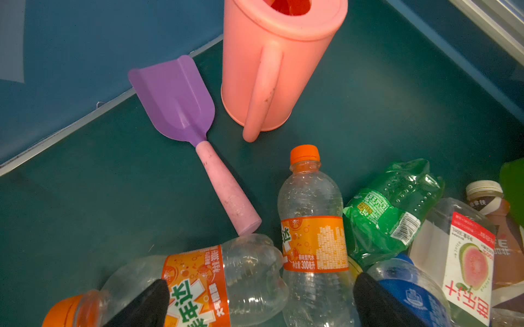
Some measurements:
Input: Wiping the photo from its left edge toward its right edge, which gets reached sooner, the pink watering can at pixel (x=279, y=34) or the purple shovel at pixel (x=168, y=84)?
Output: the purple shovel
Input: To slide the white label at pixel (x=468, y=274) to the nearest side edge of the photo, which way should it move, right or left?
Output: right
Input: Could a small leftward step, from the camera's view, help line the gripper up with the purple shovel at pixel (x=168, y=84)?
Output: yes
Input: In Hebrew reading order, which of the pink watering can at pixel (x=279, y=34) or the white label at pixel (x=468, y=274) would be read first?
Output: the white label
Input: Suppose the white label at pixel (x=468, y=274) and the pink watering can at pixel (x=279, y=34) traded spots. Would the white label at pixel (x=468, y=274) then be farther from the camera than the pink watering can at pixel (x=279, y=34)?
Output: no
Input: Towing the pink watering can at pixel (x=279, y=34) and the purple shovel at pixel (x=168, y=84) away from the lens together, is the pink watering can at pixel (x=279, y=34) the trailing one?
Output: yes
